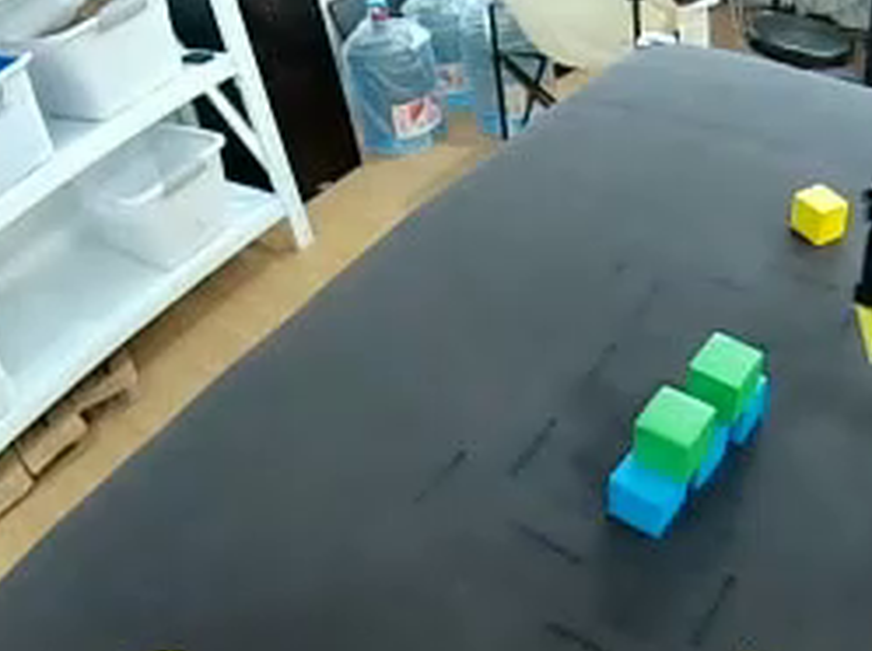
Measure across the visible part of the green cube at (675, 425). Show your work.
Actual size ≈ 4.0 cm
Edges: (653, 471), (691, 395)
Size in pixels = √((691 − 653)² + (471 − 395)²) = 85 px
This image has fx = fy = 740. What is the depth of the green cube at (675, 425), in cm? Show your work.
Distance from the camera = focal length × actual size / size in pixels = 740 × 4.0 / 85 = 34.8 cm
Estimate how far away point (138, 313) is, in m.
1.55
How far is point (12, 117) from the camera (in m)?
1.14
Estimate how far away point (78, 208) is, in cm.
173.2
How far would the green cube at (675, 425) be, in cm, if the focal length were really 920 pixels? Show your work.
Distance from the camera = focal length × actual size / size in pixels = 920 × 4.0 / 85 = 43.3 cm
